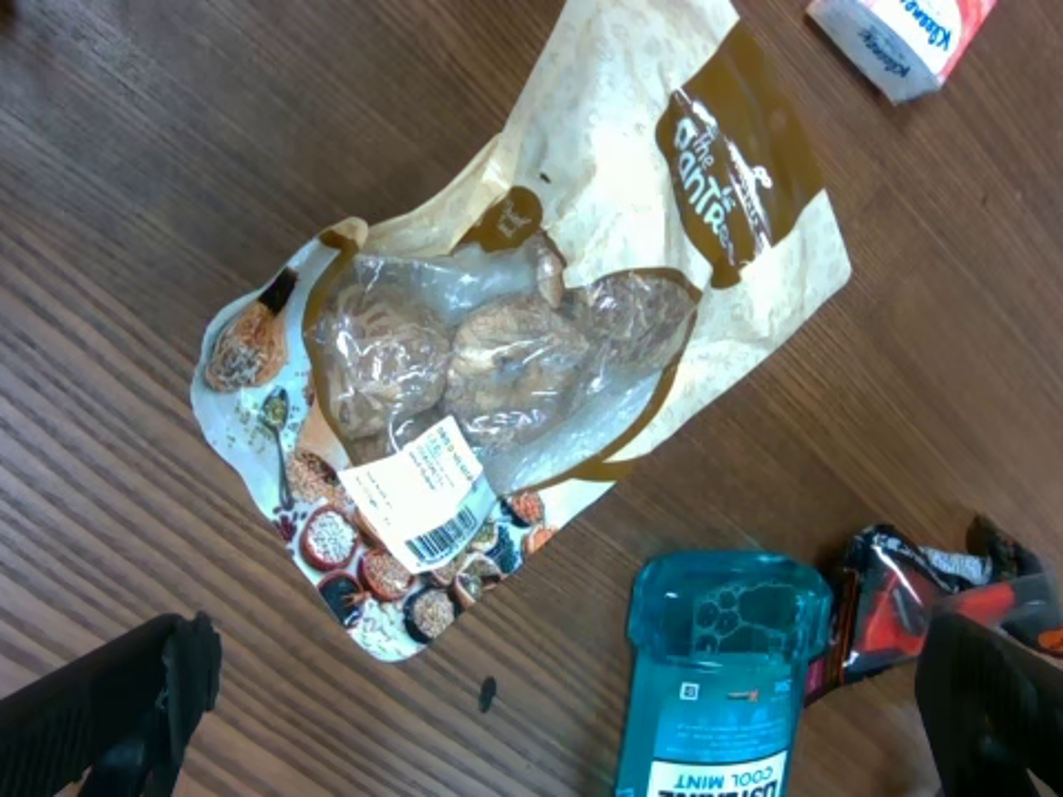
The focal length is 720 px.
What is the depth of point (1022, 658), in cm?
7.8
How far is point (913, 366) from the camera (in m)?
0.310
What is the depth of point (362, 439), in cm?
20.5
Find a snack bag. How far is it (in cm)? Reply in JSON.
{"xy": [483, 342], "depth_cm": 21.0}
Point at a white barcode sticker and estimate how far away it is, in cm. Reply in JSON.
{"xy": [419, 490], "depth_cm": 21.6}
